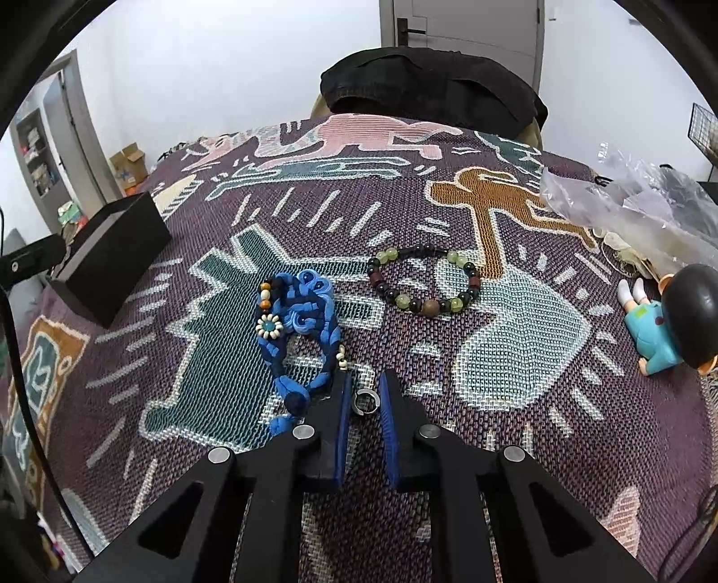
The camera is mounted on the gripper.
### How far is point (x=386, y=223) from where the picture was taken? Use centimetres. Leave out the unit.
20.7

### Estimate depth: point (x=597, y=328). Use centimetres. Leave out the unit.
13.5

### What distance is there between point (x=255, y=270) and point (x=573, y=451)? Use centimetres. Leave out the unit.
22.1

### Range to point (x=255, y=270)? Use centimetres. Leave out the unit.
18.2

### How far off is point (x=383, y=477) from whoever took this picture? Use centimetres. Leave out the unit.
9.9

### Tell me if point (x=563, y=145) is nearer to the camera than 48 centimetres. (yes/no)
no

